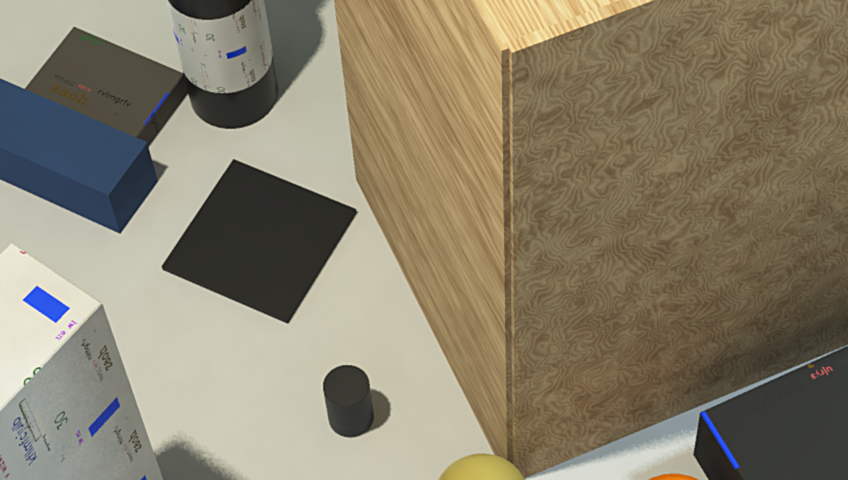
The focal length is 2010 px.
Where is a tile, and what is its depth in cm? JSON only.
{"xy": [259, 240], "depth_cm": 128.0}
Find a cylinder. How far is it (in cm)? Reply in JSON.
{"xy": [348, 401], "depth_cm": 117.4}
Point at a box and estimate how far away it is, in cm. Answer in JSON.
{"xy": [110, 84], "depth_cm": 133.0}
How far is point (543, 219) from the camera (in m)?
0.959
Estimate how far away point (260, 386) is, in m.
1.229
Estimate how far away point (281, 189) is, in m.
1.300
